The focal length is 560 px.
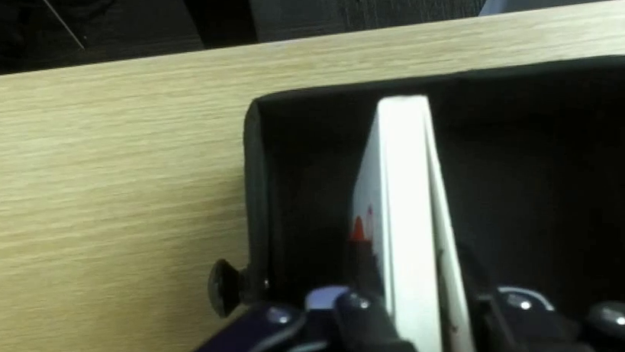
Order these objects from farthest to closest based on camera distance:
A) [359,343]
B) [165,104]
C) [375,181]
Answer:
[165,104] > [375,181] > [359,343]

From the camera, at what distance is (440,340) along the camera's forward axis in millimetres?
142

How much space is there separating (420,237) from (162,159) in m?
0.17

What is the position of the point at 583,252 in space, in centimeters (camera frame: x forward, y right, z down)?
(25.6, 12.4, 3.5)

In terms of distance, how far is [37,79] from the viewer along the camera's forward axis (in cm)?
28.9

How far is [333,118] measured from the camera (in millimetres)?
233

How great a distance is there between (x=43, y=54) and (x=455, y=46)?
1.05 metres

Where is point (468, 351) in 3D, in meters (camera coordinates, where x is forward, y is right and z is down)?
(0.132, 0.038, 0.042)

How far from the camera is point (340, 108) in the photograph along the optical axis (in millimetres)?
224

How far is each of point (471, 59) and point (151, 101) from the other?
16.2cm

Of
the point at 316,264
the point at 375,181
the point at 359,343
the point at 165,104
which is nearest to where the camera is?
the point at 359,343

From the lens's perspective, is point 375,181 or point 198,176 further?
point 198,176

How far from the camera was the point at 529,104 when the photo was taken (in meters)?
0.24

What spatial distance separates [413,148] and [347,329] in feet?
0.22

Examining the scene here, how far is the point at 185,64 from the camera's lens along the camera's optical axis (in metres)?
0.29

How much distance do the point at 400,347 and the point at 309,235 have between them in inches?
6.36

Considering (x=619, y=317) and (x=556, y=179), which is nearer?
(x=619, y=317)

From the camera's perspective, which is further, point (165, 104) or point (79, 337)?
point (165, 104)

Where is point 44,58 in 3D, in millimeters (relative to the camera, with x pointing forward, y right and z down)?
(1121, -529, -231)

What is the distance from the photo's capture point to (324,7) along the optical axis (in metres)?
1.17

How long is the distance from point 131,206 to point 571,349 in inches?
8.67

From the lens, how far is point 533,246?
0.855 feet

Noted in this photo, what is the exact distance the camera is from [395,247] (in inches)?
5.89
